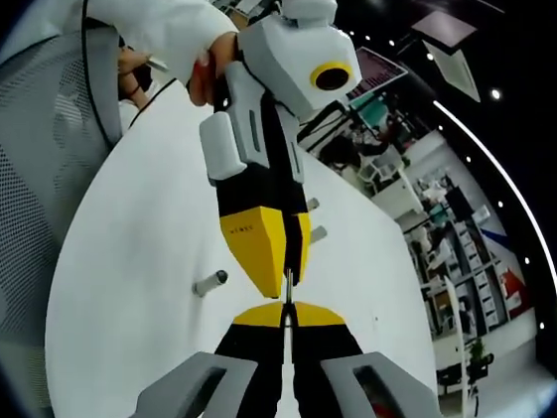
Which sits in front relative to the camera, the surface at (263, 99) or the surface at (407, 219)?

the surface at (263, 99)

How far is the surface at (417, 175) away from the surface at (169, 163), in millimetres? No need to be exact.

5818mm

Measure how much further back the surface at (417, 175) is relative to the surface at (169, 163). In millimetres, please. No need to be exact.

4339mm

How far does the surface at (105, 123) sit from the surface at (186, 58), in millimetres? No need to be exact.

177mm

